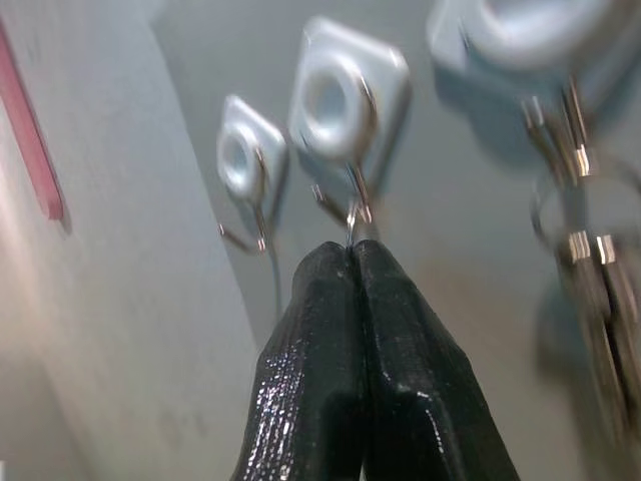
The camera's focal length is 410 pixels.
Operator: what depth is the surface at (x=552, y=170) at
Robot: 3.4 in.
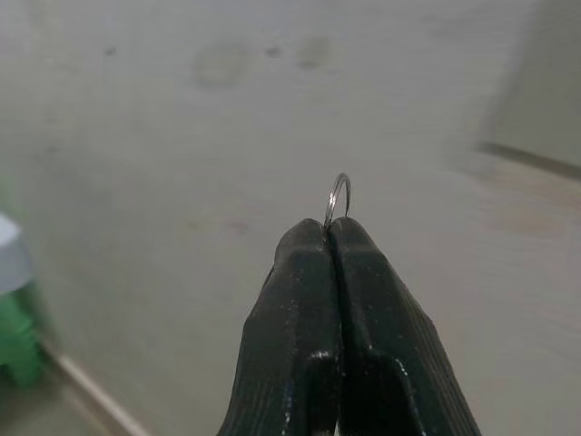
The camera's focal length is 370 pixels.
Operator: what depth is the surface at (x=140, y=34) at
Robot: 14.1 in.
